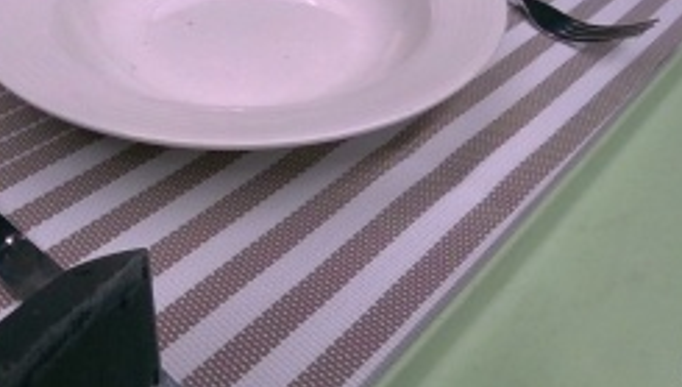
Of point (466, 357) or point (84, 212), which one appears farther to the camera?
point (84, 212)

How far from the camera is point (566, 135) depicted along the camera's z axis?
0.817ft

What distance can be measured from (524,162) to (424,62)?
5.5cm

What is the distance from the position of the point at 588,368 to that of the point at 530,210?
5.8cm

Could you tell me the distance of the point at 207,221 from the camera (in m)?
0.208

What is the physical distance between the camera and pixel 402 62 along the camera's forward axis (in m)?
0.243

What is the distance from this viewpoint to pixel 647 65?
11.30 inches

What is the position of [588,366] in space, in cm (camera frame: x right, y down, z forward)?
(7.3, 5.1, 17.1)

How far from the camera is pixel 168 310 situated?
0.183m

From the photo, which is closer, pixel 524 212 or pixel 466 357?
pixel 466 357

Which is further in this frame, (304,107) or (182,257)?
(304,107)

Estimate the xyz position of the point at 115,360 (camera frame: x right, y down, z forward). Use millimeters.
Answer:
(-29, 22, 79)

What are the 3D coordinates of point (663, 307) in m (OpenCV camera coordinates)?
(0.104, 0.037, 0.186)

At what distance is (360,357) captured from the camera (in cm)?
17.4

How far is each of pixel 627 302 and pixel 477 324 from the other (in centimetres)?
5.2

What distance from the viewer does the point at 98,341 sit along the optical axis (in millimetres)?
74

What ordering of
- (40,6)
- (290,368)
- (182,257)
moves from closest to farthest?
(290,368), (182,257), (40,6)

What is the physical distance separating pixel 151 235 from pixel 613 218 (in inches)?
6.33

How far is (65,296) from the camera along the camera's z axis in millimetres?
75

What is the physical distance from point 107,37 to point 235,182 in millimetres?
93

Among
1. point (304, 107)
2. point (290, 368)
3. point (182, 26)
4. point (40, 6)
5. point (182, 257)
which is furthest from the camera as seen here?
point (182, 26)

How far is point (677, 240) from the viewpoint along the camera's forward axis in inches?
8.12

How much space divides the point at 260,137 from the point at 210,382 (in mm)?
73
